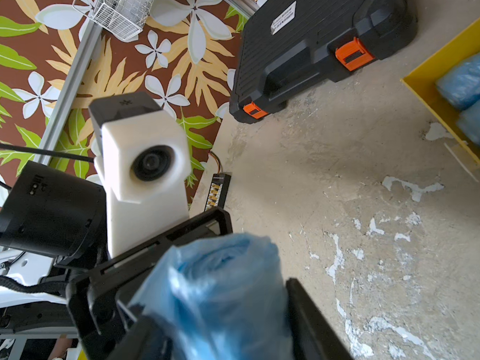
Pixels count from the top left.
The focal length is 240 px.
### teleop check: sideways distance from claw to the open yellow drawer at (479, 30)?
Just about 23.9 centimetres to the right.

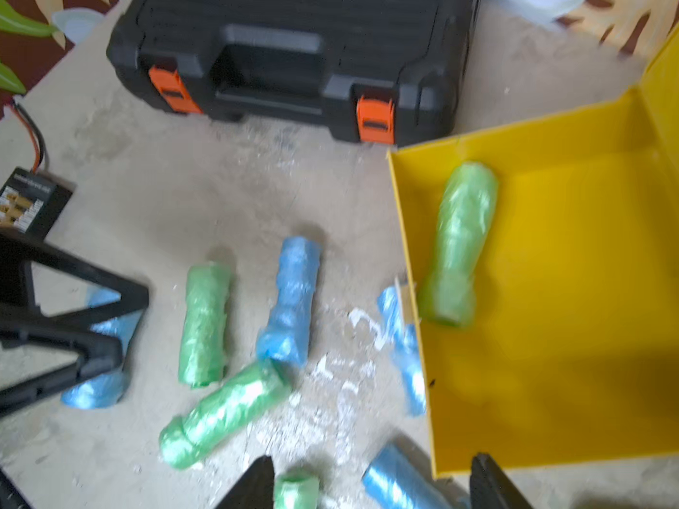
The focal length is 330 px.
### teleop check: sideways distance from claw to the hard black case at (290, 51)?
Just about 8.3 centimetres to the left.

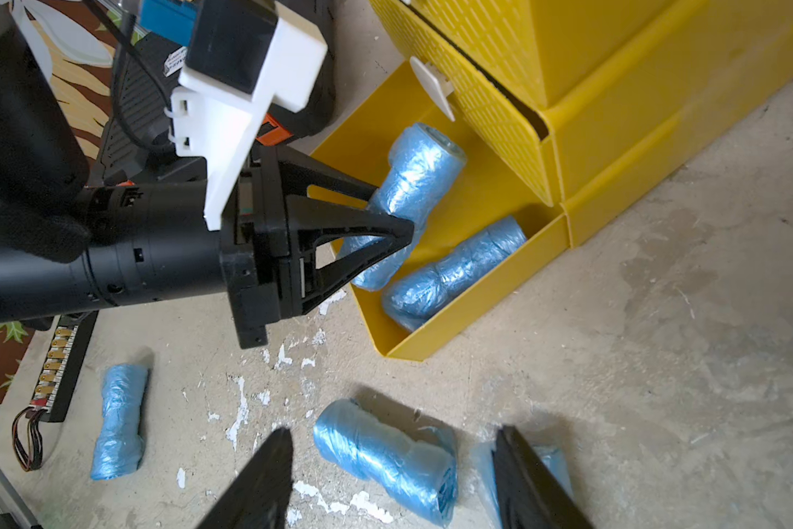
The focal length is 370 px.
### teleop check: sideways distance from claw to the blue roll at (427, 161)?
Just about 1.9 centimetres to the right.

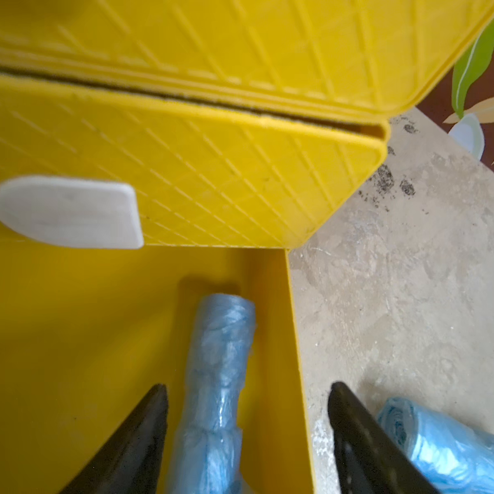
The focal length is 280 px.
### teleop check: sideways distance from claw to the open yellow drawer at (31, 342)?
Just about 12.5 centimetres to the left.

